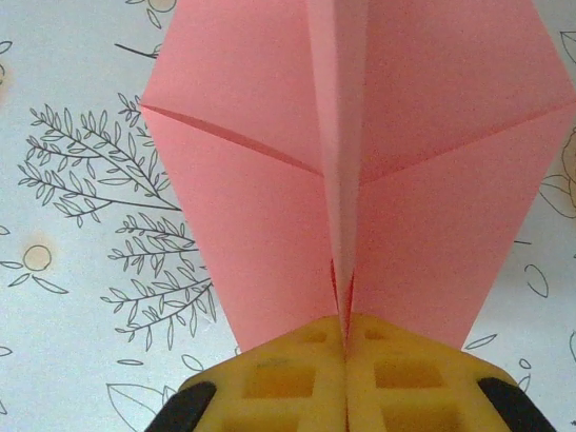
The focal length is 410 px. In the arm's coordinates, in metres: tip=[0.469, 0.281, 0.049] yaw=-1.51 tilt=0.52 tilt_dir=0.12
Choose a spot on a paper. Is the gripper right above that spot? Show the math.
Paper: pixel (331, 60)
Where the gripper would land: (347, 306)
Gap right in the picture ≈ -0.002 m
Gap up in the picture ≈ 0.056 m
Picture right, in the arm's axes = (cos(yaw), sin(yaw)) = (cos(-1.51), sin(-1.51)) = (0.061, -0.998)
Picture up, in the arm's axes = (-sin(yaw), cos(yaw)) = (0.998, 0.061)
Move = gap right * picture right + gap up * picture up = -0.002 * (0.061, -0.998) + 0.056 * (0.998, 0.061) = (0.056, 0.005) m
New position = tip + move = (0.469, 0.281) + (0.056, 0.005) = (0.525, 0.286) m
Length of the move = sqrt(0.056^2 + 0.005^2) = 0.056 m
Lined up (within 0.02 m)? 0.056 >= 0.02, so no
